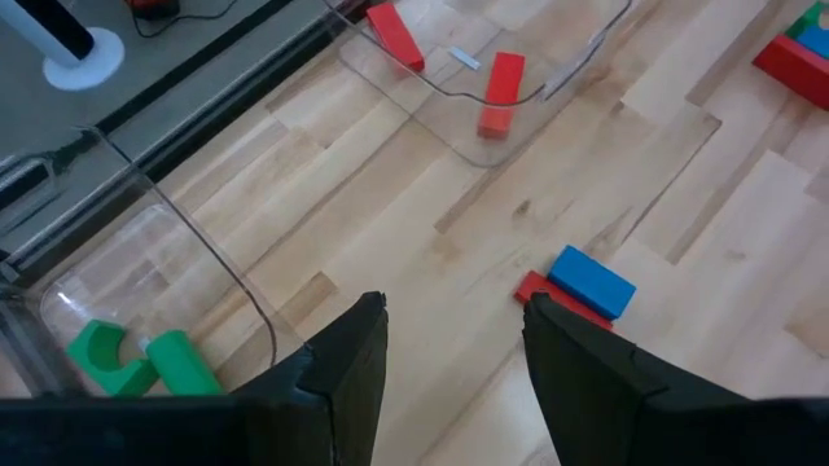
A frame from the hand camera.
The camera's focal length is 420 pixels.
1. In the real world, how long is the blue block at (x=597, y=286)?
Approx. 6.1 centimeters
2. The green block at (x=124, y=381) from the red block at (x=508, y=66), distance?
Approx. 42.0 centimeters
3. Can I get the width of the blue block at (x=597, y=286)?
Approx. 3.3 centimeters
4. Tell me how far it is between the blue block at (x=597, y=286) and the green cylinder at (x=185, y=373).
Approx. 31.4 centimeters
